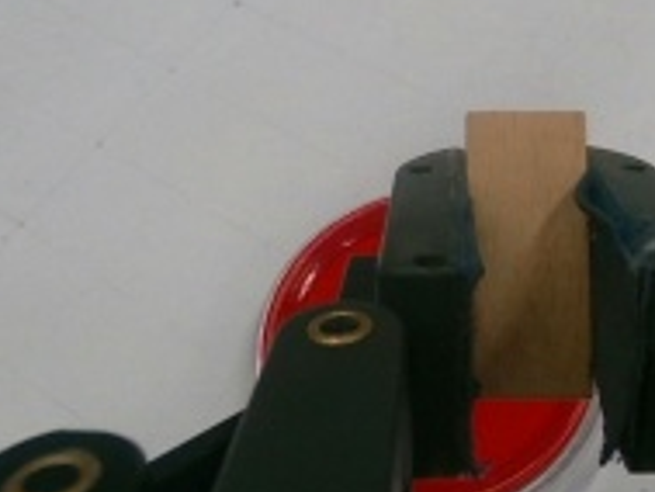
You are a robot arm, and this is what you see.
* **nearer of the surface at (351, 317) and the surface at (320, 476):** the surface at (320, 476)
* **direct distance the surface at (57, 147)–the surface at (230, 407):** 4 inches
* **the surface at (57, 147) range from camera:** 9 inches
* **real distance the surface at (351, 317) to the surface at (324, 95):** 6 inches
